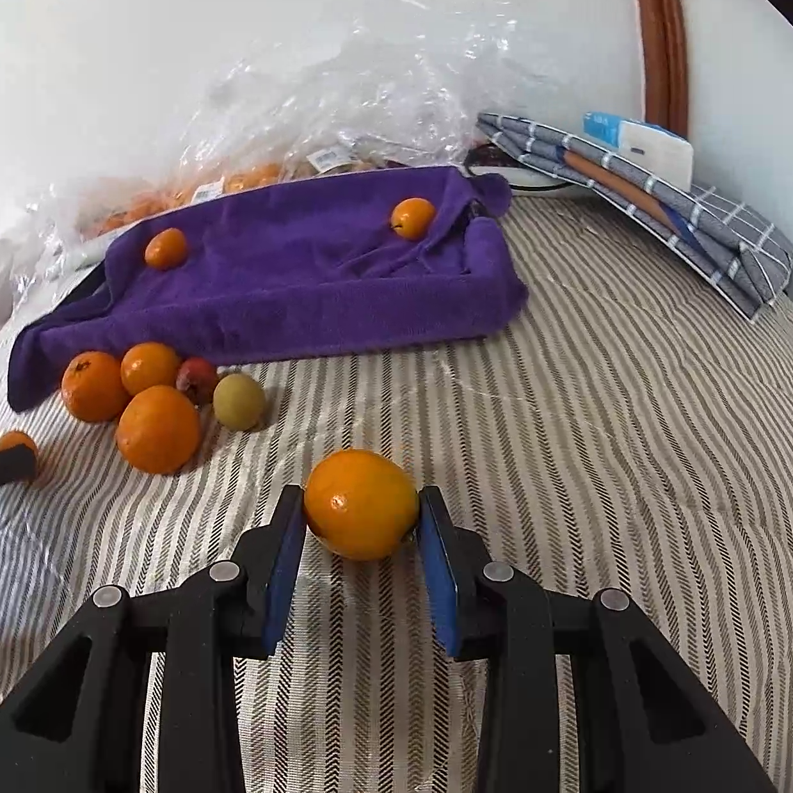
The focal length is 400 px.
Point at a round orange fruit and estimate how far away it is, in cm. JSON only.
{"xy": [361, 504], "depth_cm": 10.1}
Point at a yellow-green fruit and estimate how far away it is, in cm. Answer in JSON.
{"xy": [239, 401], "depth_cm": 16.4}
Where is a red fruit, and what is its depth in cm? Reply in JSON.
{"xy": [197, 379], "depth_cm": 17.9}
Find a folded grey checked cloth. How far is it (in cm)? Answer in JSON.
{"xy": [674, 211], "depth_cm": 19.2}
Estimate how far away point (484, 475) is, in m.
0.139
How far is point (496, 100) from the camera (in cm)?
27.6
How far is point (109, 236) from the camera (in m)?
0.384
